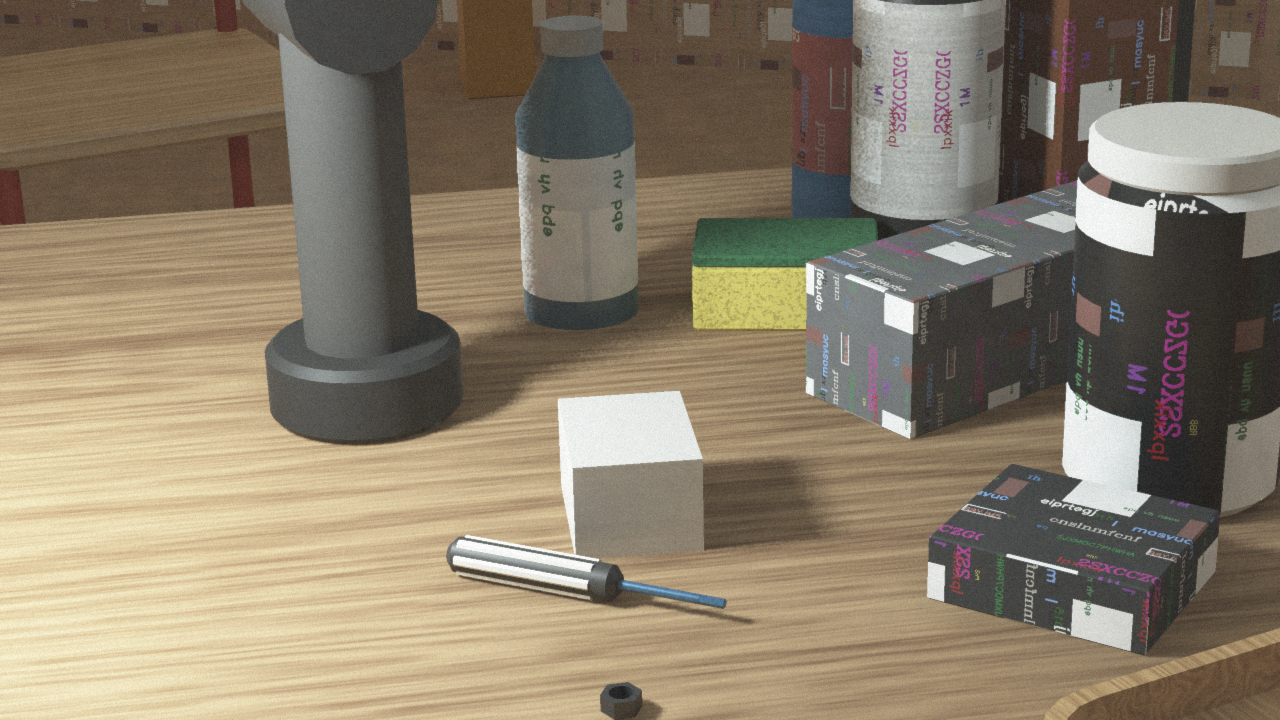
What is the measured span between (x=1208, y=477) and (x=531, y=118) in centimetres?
37.5

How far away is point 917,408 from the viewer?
0.969m

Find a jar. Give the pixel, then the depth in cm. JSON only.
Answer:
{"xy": [1177, 306], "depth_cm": 85.5}

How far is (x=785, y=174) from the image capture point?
133.0 cm

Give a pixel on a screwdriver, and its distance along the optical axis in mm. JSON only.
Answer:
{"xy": [553, 572], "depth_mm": 842}

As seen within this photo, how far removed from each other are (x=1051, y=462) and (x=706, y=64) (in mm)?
3632

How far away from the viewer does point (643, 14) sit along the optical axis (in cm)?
452.5

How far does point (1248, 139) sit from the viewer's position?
0.857 meters

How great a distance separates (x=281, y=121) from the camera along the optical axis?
8.621 feet

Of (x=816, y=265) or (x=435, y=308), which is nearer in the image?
(x=816, y=265)

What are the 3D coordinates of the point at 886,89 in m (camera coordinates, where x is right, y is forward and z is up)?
(0.123, 1.106, 0.134)

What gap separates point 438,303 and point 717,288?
0.498 ft

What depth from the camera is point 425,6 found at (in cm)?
92.7

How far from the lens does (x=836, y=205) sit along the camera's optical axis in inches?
47.36

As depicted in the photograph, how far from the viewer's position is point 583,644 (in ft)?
2.668

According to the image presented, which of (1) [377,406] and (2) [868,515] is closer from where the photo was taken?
(2) [868,515]

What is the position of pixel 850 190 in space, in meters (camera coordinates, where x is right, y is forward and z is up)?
(0.113, 1.199, 0.091)

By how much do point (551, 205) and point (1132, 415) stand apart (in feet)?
1.071
